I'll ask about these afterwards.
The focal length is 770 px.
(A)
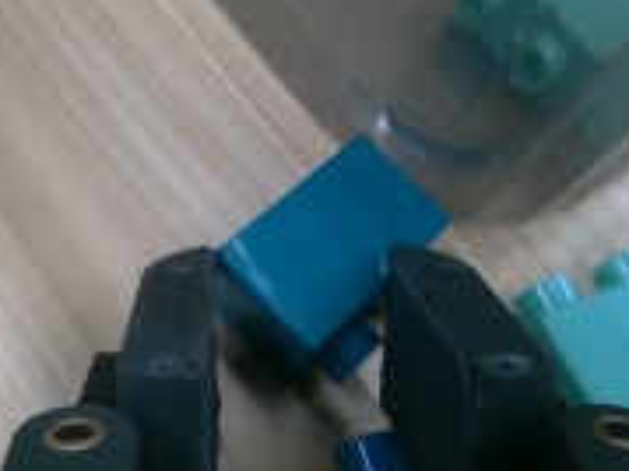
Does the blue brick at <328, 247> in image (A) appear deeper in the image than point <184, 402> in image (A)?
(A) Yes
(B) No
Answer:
A
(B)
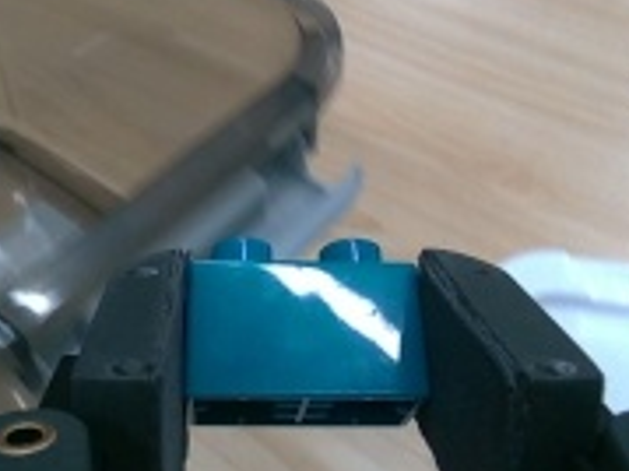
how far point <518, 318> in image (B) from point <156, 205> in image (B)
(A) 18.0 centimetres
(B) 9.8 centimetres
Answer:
B
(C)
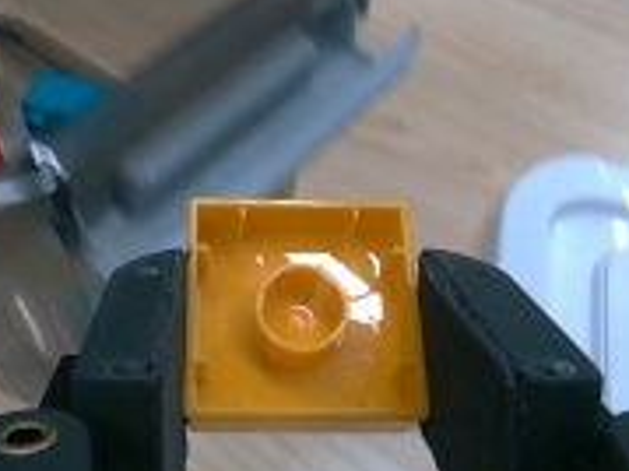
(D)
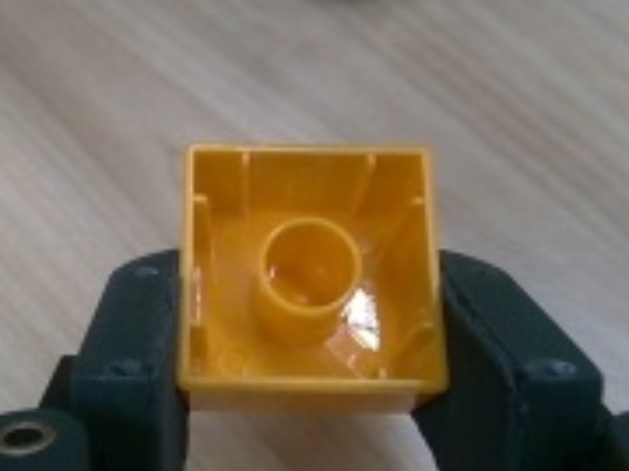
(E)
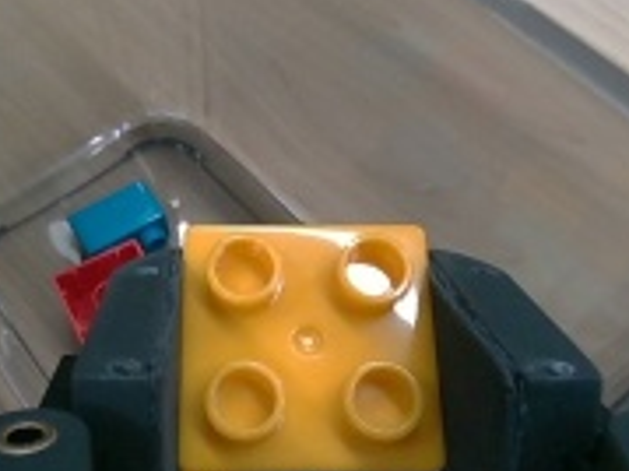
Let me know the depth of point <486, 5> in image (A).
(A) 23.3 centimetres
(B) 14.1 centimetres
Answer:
B
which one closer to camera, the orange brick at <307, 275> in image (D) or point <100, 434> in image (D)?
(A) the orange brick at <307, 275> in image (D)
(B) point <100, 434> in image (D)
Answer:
B
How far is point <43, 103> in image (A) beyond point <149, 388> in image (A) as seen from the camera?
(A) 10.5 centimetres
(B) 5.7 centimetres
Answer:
B
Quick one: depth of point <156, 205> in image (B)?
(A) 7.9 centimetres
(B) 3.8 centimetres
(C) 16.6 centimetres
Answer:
C
